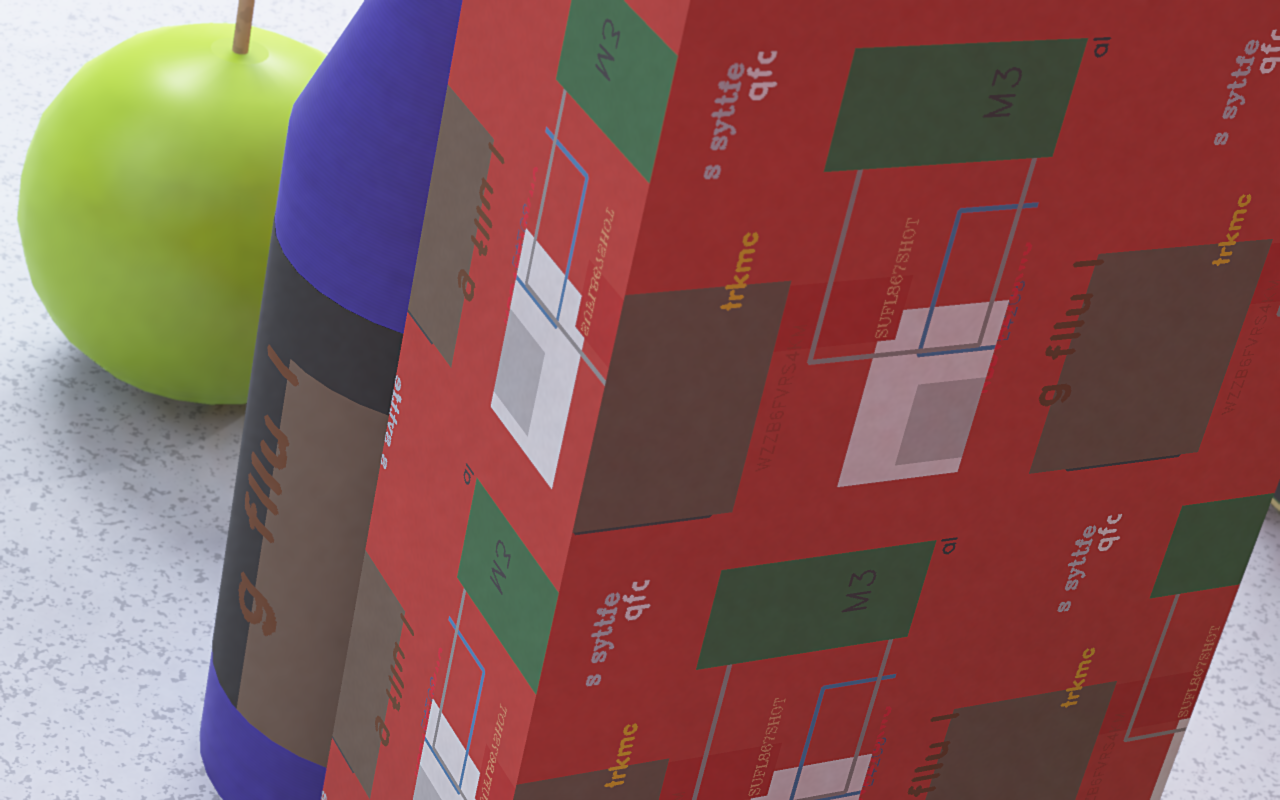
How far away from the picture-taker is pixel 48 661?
0.392 metres

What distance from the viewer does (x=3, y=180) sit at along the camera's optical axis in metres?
0.496

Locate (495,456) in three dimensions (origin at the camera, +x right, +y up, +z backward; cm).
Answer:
(-1.5, -0.6, -30.1)

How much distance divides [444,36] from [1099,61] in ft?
0.246

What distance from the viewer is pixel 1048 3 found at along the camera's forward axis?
27.6cm

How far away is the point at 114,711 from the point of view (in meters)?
0.386

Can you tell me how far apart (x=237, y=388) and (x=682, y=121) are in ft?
0.600

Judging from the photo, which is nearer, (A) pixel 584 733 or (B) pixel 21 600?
(A) pixel 584 733

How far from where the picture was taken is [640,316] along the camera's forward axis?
27.5 centimetres

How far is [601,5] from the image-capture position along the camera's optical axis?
27.1 centimetres

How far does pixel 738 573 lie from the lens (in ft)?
0.987

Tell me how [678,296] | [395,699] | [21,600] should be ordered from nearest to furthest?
[678,296] < [395,699] < [21,600]

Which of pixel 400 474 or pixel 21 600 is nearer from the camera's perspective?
pixel 400 474

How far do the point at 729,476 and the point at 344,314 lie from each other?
0.060 m

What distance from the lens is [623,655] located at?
11.81 inches

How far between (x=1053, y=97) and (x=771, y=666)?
6.9 cm

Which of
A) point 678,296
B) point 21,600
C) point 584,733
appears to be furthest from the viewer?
point 21,600

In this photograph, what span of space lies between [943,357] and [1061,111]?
28mm

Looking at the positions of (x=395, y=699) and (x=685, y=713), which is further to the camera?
(x=395, y=699)

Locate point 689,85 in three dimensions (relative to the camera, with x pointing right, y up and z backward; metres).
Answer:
(0.004, 0.028, -0.262)

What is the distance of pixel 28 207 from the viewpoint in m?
0.430

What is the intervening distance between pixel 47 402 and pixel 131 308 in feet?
0.099

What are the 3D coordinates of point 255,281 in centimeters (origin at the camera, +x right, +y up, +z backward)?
(-5.5, 1.7, -42.0)
